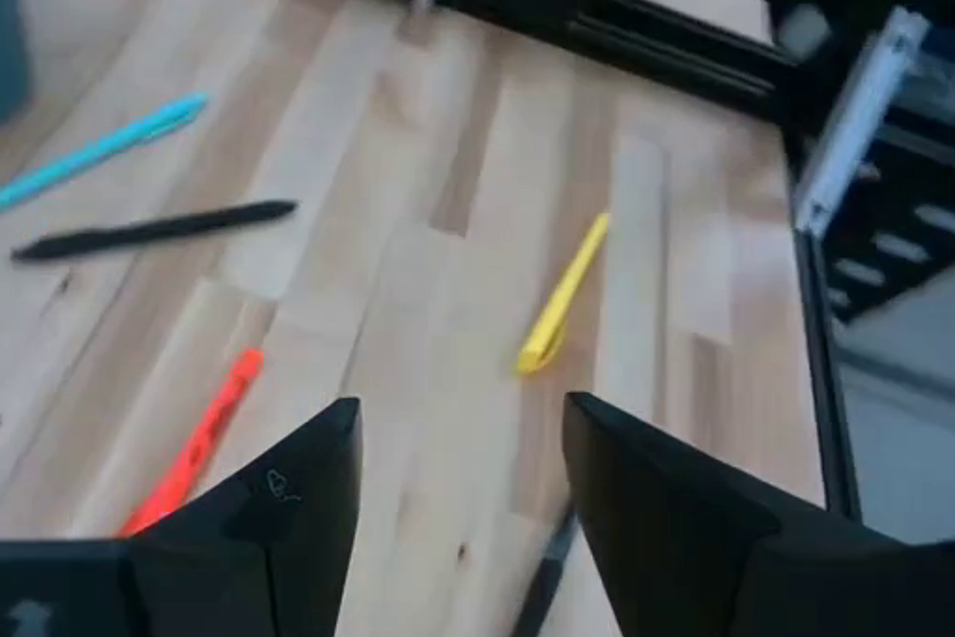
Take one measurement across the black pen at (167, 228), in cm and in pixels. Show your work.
True size: about 14.5 cm
Opposite edges: (11, 254), (295, 207)
Size in the image = sqrt((295 - 11)^2 + (254 - 207)^2) = 288 px
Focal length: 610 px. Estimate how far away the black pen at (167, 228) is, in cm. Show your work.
Depth = focal length * true size / size in the image = 610 * 14.5 / 288 = 30.7 cm
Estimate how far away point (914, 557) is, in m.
0.04
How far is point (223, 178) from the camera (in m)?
0.35
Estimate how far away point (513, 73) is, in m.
0.45
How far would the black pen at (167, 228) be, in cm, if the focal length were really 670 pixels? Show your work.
Depth = focal length * true size / size in the image = 670 * 14.5 / 288 = 33.7 cm
